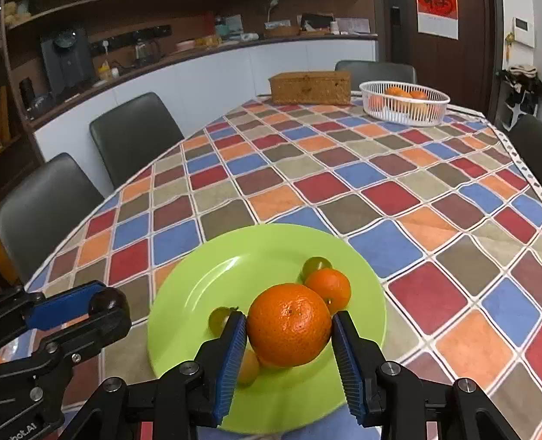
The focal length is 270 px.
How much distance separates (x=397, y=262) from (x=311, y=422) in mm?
189

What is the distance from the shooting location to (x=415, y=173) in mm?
401

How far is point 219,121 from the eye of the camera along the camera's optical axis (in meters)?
0.784

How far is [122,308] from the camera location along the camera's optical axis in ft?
0.397

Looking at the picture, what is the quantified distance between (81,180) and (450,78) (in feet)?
8.020

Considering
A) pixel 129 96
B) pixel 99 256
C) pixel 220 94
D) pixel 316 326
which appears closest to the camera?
pixel 316 326

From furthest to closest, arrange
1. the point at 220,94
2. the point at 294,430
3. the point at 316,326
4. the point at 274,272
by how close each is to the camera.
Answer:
the point at 220,94 → the point at 274,272 → the point at 294,430 → the point at 316,326

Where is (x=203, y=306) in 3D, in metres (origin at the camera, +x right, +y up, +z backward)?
(-0.069, -0.085, -0.251)

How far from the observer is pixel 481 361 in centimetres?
15.5

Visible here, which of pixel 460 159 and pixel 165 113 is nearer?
pixel 460 159

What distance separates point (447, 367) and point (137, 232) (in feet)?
1.430

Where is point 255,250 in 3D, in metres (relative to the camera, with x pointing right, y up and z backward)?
(-0.017, -0.033, -0.293)

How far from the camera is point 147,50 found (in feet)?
4.142

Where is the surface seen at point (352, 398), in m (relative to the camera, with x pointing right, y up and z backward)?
(0.026, -0.057, -0.068)

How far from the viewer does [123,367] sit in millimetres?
208

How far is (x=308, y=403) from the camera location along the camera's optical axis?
15.5 centimetres

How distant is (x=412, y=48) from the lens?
5.162ft

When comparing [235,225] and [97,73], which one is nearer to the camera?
[235,225]

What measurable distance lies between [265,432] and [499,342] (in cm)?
22.4

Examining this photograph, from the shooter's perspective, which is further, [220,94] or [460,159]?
[220,94]

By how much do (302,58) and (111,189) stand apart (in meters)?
1.478

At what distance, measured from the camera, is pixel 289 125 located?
0.650 meters

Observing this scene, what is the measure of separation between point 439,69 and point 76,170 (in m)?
2.392
